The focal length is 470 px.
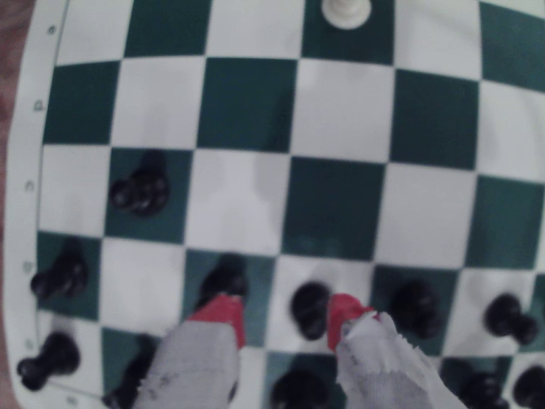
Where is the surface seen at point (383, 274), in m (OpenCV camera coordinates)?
(0.043, 0.027, 0.175)

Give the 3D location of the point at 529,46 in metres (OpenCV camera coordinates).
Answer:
(0.111, -0.070, 0.163)

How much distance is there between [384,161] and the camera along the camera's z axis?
0.566 feet

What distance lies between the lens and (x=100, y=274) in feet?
0.608

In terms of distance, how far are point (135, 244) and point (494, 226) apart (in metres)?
0.145

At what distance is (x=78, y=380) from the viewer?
0.619 ft

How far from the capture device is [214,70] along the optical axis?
0.578 ft

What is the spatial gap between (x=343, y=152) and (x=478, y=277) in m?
0.074

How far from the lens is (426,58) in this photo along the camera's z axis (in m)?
0.168

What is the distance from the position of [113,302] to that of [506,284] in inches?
6.50

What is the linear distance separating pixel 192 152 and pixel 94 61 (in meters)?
0.063

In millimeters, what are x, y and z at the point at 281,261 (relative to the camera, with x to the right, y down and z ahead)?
(3, 22, 178)

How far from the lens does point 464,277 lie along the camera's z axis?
17.1cm

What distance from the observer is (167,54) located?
6.99 inches

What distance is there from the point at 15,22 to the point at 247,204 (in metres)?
0.156

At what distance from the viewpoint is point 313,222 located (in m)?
0.176

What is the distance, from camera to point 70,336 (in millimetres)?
188

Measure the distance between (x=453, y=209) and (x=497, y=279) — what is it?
36mm
